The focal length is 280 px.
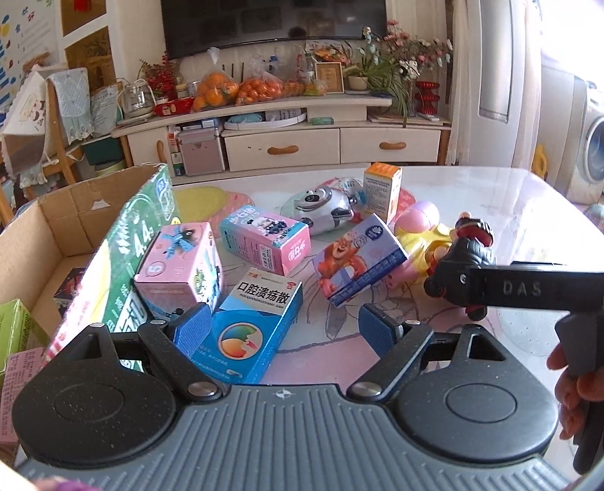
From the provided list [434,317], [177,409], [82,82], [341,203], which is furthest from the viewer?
[82,82]

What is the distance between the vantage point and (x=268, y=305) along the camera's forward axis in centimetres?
21.3

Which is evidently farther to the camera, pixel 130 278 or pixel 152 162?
pixel 152 162

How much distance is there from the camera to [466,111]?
1.06 metres

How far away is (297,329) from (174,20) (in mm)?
1595

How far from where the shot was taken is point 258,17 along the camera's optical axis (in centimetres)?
106.8

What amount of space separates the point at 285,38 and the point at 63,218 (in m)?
1.35

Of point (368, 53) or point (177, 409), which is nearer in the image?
point (177, 409)

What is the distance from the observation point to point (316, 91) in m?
1.17

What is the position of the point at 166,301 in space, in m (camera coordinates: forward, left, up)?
(0.190, 0.091, -0.044)

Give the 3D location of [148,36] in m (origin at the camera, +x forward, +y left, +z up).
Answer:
(1.092, 0.782, 1.148)

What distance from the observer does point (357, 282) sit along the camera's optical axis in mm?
223

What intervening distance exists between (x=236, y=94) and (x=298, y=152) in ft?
1.31

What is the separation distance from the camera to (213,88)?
107.8cm

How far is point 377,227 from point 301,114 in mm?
1147

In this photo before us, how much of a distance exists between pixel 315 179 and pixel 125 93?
1387mm

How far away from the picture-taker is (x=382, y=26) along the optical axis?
1.09 meters

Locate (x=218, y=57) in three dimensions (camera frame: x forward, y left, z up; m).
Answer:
(1.103, 0.340, 0.888)

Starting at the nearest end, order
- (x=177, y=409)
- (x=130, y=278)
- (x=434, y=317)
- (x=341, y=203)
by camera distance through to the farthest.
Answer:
(x=177, y=409)
(x=130, y=278)
(x=434, y=317)
(x=341, y=203)

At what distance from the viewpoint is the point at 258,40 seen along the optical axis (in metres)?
1.14

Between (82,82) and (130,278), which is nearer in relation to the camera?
(130,278)

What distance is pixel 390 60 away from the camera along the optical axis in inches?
44.86

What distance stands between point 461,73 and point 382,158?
2.063 ft
